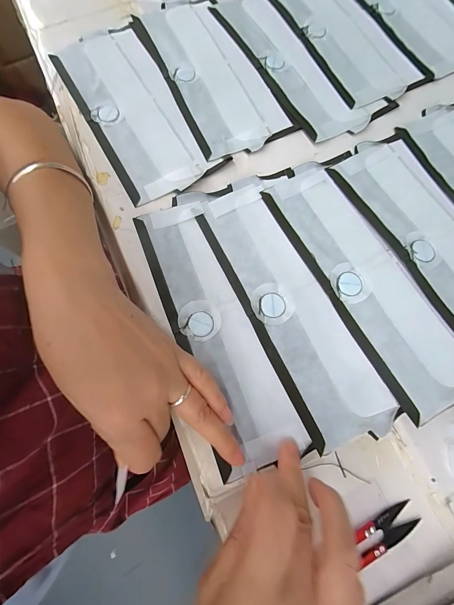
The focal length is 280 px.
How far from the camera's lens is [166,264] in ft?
0.811

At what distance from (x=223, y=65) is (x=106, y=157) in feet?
0.571

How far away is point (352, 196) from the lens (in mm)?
269

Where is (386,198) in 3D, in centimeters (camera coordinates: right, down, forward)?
(15.3, -10.2, 26.6)

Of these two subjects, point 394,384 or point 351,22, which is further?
point 351,22

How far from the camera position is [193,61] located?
300mm

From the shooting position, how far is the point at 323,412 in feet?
0.728

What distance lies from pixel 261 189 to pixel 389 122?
0.160 meters

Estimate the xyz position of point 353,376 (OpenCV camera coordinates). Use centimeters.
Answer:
(10.1, 5.8, 22.8)

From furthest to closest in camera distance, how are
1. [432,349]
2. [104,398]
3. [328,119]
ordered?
1. [328,119]
2. [432,349]
3. [104,398]

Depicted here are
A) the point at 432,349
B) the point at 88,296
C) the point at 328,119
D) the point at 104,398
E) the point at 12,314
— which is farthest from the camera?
the point at 328,119

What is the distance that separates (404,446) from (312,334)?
12.3 cm

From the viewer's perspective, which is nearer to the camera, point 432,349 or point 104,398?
point 104,398

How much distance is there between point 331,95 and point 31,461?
0.433 m

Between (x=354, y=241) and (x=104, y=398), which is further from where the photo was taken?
(x=354, y=241)

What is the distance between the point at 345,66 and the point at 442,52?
0.362 ft

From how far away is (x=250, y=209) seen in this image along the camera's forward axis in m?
0.263

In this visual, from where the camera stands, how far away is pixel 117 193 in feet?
0.866

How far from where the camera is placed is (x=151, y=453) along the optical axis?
0.176 metres

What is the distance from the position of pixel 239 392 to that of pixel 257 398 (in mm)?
15

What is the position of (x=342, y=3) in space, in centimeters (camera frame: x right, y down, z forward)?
(13.8, -35.9, 31.5)

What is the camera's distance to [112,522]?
376mm

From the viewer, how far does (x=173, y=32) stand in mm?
309
